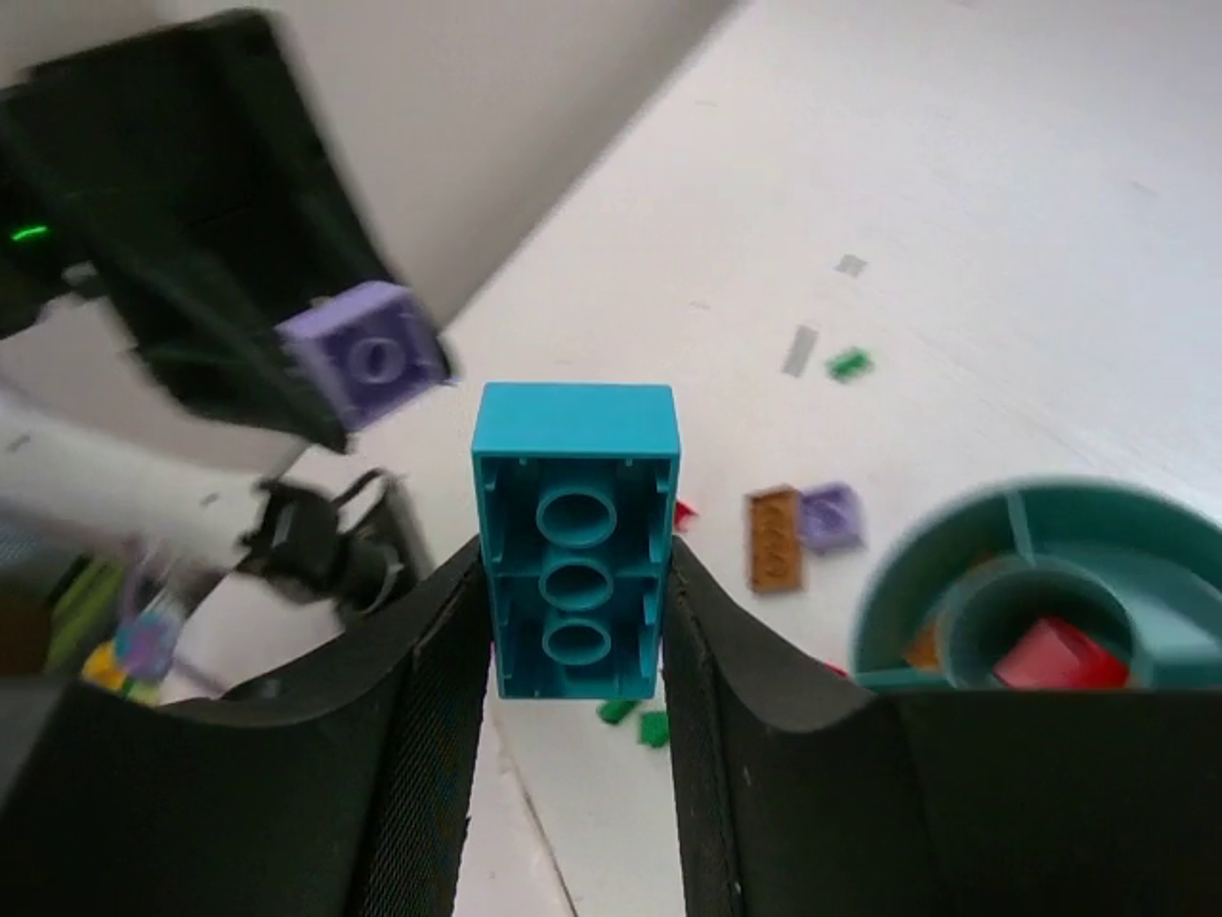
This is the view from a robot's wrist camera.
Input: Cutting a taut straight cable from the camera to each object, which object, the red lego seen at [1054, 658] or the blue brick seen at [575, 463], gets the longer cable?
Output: The red lego
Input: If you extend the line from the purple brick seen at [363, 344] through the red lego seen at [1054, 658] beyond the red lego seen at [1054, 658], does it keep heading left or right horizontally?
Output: Right
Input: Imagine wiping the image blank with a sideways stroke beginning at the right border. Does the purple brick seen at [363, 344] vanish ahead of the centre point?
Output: No
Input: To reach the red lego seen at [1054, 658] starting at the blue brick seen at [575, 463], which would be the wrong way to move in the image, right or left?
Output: Left
